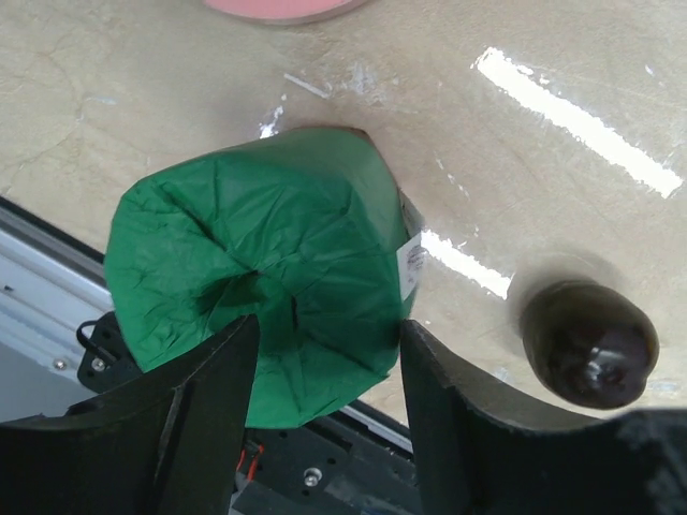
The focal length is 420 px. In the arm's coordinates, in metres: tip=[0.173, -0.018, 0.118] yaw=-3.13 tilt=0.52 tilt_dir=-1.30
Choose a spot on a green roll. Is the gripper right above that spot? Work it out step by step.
Green roll: pixel (280, 227)
Going straight down, the gripper lands at: (327, 329)
Offset right in the picture: about -0.015 m
Offset up in the picture: about 0.037 m
Picture right, in the arm's axes = (cos(yaw), sin(yaw)) = (cos(-3.13), sin(-3.13)) = (-1.000, -0.012)
Picture up, in the arm's axes = (-sin(yaw), cos(yaw)) = (0.012, -1.000)
Move = offset right * picture right + offset up * picture up = -0.015 * (-1.000, -0.012) + 0.037 * (0.012, -1.000) = (0.015, -0.037) m
Target = tip + move = (0.173, -0.018) + (0.015, -0.037) = (0.188, -0.055) m
Length of the move = sqrt(0.015^2 + (-0.037)^2) = 0.040 m
Lined up (within 0.02 m)? 0.040 >= 0.02, so no
